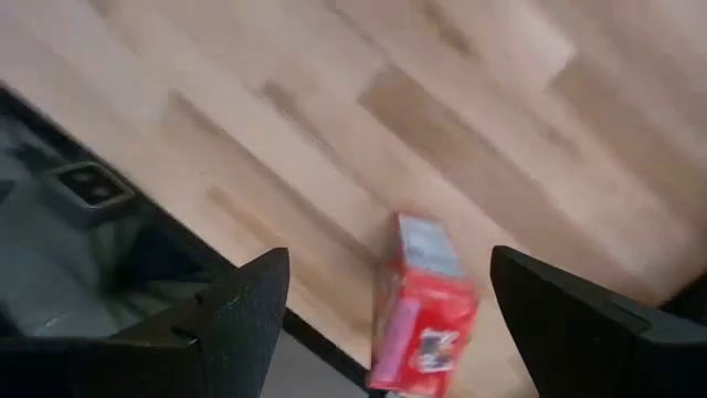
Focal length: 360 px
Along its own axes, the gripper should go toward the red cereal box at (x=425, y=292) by 0.024m right and 0.059m down.
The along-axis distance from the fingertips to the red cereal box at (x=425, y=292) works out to 0.068m.
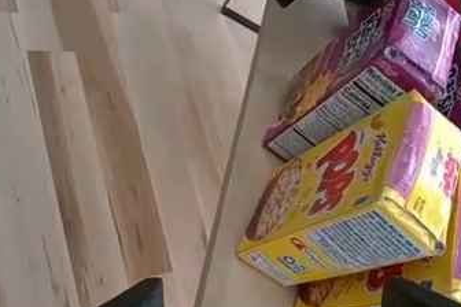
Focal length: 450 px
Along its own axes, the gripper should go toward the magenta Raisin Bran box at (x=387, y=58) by 0.064m right and 0.053m up.
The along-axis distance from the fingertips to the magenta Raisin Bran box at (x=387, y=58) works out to 0.140m.
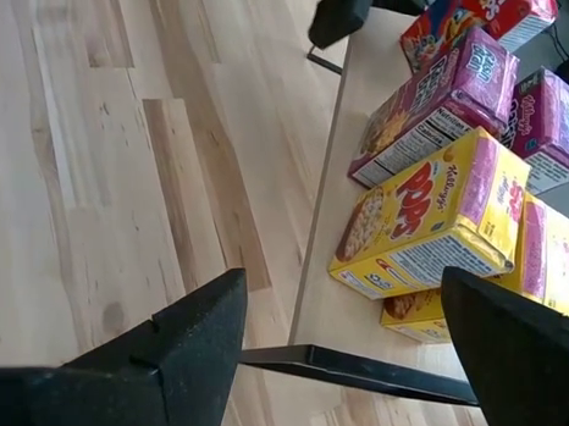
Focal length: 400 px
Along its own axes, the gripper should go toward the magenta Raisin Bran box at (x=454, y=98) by 0.070m right and 0.039m up.
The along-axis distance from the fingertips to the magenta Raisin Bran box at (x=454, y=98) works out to 0.139m.
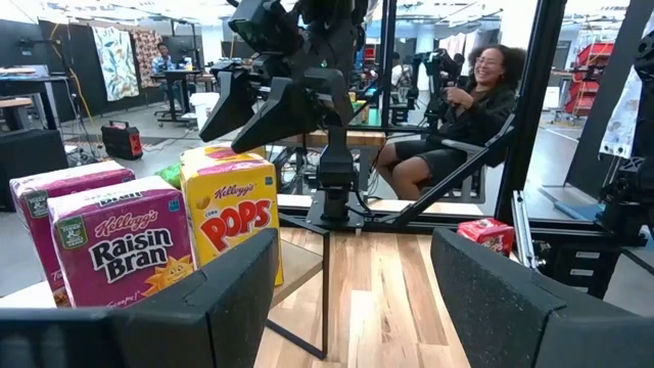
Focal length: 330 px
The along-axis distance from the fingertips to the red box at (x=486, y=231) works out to 0.340m.
